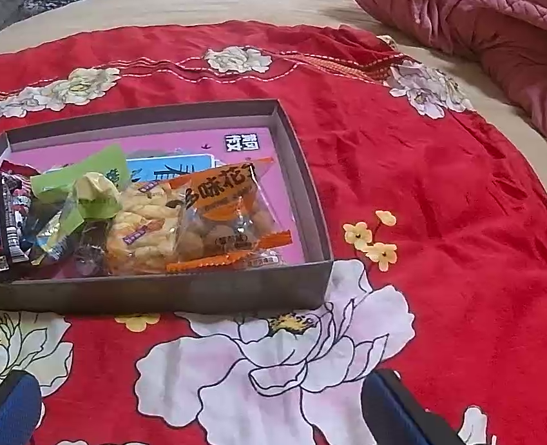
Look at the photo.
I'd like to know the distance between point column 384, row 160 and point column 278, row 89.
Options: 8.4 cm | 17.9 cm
17.9 cm
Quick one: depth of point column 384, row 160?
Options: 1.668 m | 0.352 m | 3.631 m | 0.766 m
0.352 m
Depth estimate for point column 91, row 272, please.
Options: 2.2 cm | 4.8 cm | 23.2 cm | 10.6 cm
23.2 cm
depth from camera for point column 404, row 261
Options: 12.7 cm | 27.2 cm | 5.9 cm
27.2 cm
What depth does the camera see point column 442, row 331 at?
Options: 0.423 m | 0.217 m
0.217 m
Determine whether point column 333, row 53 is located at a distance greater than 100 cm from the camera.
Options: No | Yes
No
